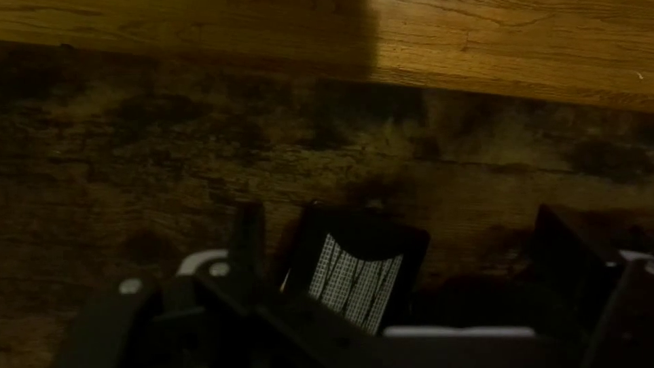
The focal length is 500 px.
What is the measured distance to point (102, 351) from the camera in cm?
8.6

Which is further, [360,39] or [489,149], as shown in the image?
[360,39]

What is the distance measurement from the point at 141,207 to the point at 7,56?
0.409 feet

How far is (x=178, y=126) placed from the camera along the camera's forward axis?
0.327 metres

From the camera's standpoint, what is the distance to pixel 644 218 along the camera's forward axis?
0.389 meters

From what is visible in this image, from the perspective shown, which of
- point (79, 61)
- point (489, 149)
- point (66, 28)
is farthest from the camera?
point (66, 28)

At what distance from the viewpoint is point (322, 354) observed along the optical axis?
0.081m

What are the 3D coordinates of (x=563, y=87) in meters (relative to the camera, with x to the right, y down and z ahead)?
(0.545, -0.223, 1.173)

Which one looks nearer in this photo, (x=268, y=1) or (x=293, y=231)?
(x=293, y=231)

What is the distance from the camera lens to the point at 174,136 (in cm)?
32.8

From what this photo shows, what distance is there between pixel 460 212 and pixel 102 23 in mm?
915

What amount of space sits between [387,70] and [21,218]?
2.927ft

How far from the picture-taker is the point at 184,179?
33.5 centimetres

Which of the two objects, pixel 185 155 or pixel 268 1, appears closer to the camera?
pixel 185 155

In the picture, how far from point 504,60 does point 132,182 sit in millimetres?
1007

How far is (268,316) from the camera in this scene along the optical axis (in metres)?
0.090

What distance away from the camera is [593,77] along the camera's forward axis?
1179mm

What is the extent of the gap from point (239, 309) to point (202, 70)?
0.835ft

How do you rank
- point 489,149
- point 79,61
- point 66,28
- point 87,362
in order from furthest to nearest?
point 66,28, point 489,149, point 79,61, point 87,362

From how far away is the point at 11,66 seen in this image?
0.307 m

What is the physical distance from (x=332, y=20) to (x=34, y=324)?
2.884 ft

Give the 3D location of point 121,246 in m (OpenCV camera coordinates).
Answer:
(-0.141, 0.043, 0.338)

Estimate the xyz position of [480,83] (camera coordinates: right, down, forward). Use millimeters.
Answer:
(346, -229, 1141)
